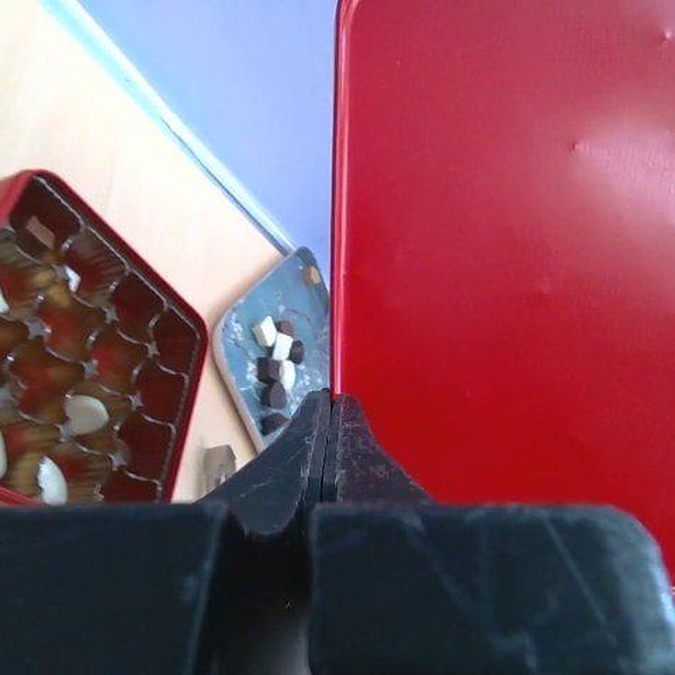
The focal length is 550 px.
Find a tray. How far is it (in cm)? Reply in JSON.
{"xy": [281, 296], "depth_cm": 70.2}
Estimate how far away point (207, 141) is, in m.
0.60
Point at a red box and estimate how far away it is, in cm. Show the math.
Pixel: (87, 322)
Edge pixels: (54, 175), (54, 461)
Size in the image = 461 - 175 = 286 px
True size ~ 17.4 cm
Depth = focal length * true size / size in the image = 550 * 17.4 / 286 = 33.5 cm
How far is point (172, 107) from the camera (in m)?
0.56
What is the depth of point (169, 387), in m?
0.42
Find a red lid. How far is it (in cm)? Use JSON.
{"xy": [568, 214], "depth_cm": 15.4}
